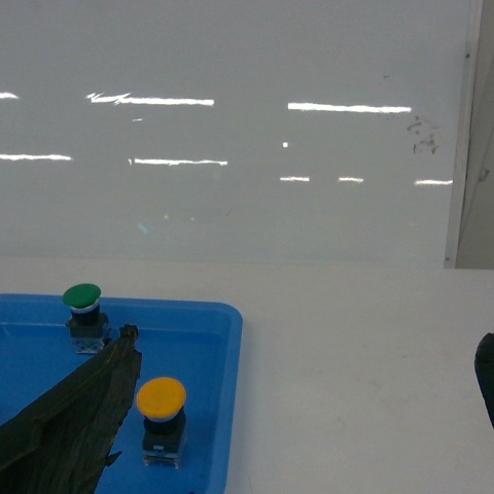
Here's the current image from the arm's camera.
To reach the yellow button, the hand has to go left.
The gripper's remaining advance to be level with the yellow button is 14.8 centimetres.
